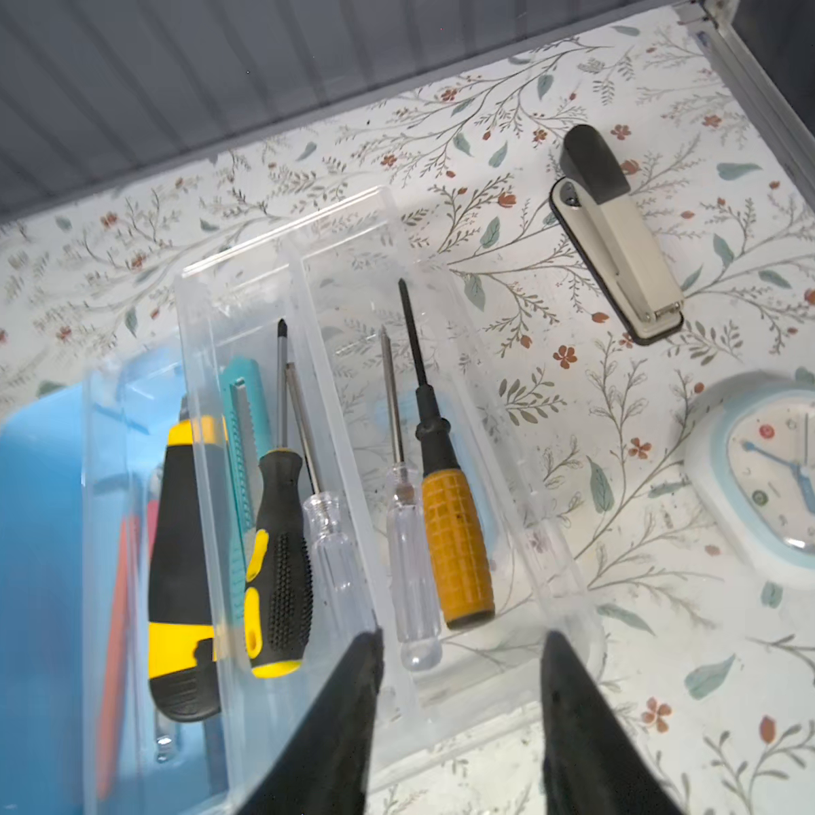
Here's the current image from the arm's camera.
### What distance is the screwdriver located at 278,575 from the camera at?
[1] 76 cm [2] 37 cm [3] 18 cm [4] 9 cm
3

### wondering how long the stapler located at 604,225 is
[1] 4 cm [2] 6 cm [3] 15 cm [4] 10 cm
3

### distance from camera to the stapler located at 604,225?
[1] 32 cm [2] 4 cm [3] 8 cm [4] 16 cm
1

